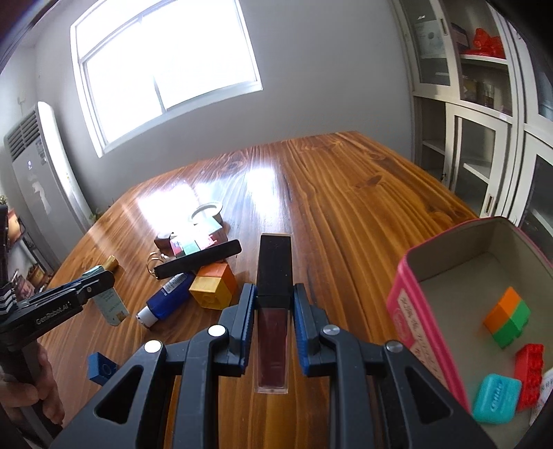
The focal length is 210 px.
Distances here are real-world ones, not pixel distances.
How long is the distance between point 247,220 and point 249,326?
0.257 metres

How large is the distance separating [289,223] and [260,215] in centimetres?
5.5

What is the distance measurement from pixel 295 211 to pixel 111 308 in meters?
0.283

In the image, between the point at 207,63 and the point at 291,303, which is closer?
the point at 291,303

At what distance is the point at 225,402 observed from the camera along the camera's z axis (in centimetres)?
13.0

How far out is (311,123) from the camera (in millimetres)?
1142

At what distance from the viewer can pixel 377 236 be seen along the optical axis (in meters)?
0.242

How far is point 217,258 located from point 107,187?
5.882ft

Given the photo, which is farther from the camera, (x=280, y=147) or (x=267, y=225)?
(x=280, y=147)

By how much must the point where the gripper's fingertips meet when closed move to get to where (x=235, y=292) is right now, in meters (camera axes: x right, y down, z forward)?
(-0.040, 0.024, 0.093)

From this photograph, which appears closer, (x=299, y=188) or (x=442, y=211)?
(x=442, y=211)

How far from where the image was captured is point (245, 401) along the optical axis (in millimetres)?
129

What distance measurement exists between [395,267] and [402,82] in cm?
142.7

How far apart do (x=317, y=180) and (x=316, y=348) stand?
0.363 m

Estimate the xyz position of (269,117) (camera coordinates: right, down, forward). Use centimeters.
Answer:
(-1.5, -70.9, 112.6)

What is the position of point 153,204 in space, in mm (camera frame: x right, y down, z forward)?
(-324, -87, 513)

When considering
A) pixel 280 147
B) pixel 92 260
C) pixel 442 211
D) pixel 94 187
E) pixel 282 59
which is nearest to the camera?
pixel 442 211

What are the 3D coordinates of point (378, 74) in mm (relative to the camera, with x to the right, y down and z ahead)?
(651, -994, 901)

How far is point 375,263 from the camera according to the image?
210 mm

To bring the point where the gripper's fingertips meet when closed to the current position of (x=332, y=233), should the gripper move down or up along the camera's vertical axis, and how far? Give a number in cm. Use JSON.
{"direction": "up", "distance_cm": 4.0}

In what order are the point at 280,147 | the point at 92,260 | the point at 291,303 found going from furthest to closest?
the point at 280,147, the point at 92,260, the point at 291,303

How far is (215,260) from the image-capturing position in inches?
8.66

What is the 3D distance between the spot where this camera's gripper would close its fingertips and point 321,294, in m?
0.086

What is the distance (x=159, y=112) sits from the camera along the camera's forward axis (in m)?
1.157

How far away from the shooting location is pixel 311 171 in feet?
1.441

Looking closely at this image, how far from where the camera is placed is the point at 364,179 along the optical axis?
36.5cm

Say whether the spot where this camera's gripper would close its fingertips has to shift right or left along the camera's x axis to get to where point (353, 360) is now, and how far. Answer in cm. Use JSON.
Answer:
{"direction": "right", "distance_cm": 2.6}
